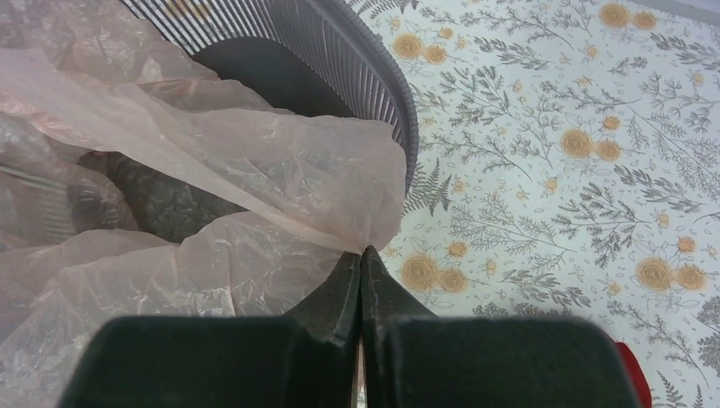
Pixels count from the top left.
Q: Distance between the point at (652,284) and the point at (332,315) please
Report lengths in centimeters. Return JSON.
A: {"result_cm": 50.1}
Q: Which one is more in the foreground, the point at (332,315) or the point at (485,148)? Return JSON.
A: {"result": "point at (332,315)"}
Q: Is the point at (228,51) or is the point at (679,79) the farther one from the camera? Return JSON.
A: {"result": "point at (679,79)"}
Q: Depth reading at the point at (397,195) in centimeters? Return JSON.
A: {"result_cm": 14.4}
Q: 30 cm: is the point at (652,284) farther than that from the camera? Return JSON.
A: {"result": true}
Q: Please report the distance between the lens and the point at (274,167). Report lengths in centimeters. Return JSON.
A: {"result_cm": 15.1}
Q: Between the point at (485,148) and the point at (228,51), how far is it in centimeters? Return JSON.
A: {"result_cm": 32.8}
